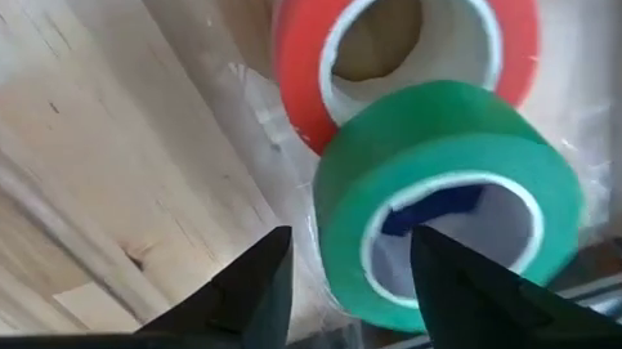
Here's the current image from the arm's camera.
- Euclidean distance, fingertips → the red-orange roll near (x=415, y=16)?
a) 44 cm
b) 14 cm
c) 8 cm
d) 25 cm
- c) 8 cm
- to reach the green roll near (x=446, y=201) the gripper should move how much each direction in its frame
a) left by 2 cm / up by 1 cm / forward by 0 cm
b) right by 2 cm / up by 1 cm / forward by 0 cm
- b) right by 2 cm / up by 1 cm / forward by 0 cm
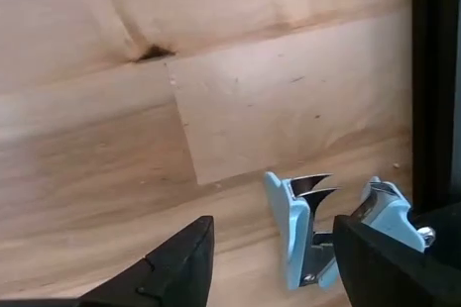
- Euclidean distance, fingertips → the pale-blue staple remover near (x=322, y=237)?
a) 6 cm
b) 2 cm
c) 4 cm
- c) 4 cm
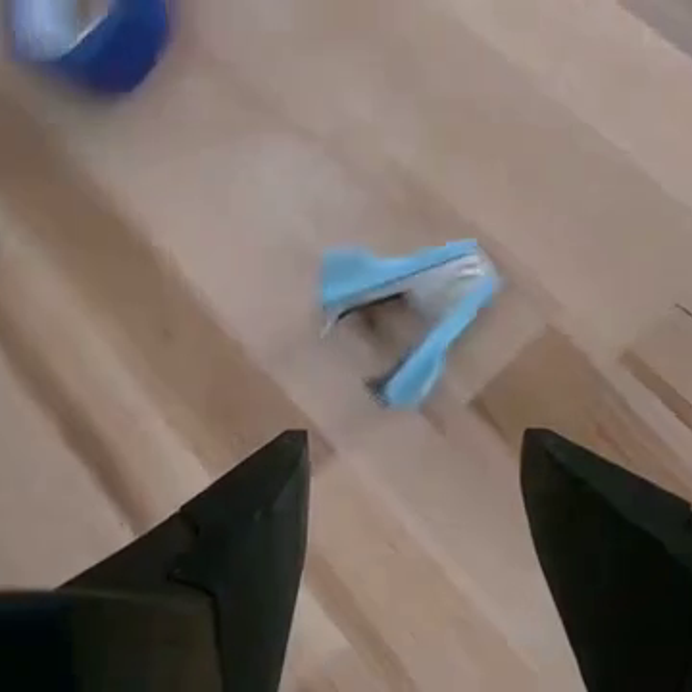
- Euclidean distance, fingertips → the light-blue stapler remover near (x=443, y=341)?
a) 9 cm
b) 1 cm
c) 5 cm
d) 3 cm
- a) 9 cm
